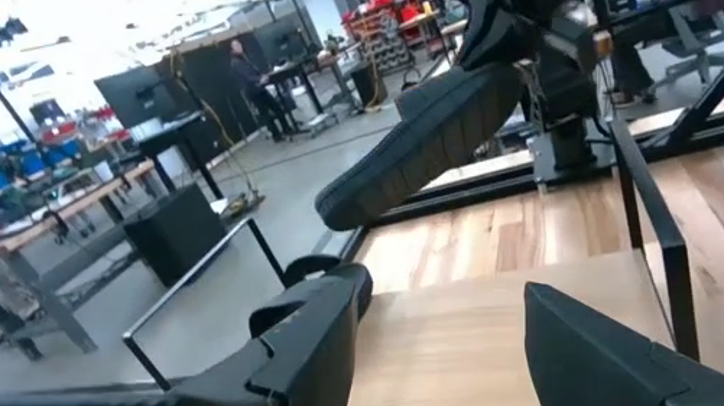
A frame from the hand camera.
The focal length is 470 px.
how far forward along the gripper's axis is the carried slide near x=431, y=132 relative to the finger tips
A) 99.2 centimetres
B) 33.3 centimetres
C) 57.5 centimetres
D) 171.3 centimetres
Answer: B)
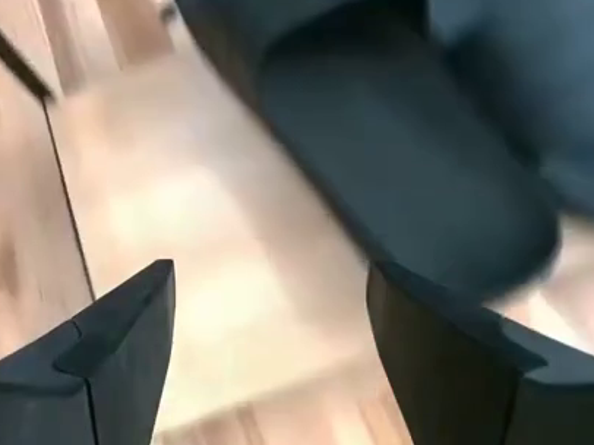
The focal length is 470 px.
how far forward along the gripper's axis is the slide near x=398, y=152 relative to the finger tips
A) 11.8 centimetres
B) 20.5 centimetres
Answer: A)
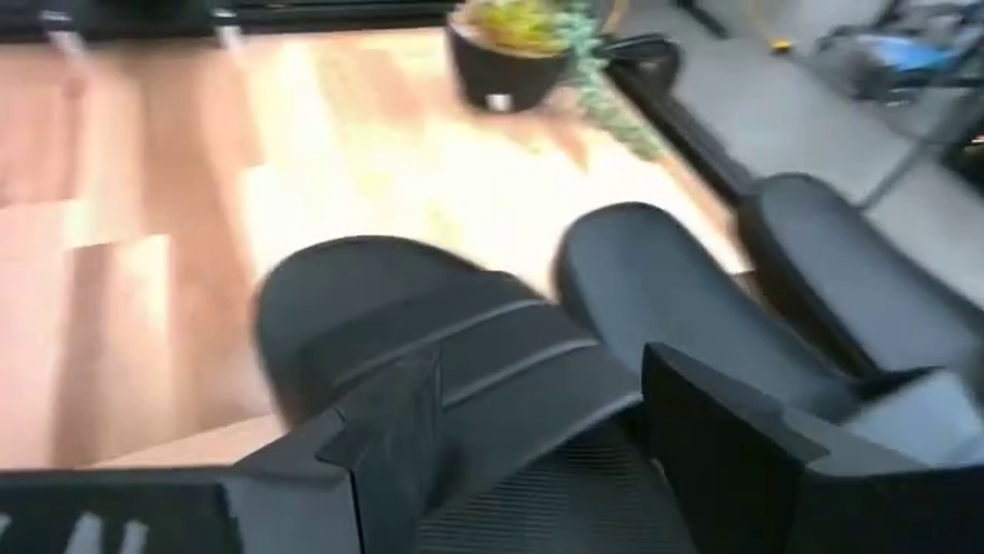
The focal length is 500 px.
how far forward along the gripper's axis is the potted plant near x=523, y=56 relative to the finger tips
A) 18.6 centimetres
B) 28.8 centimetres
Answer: B)
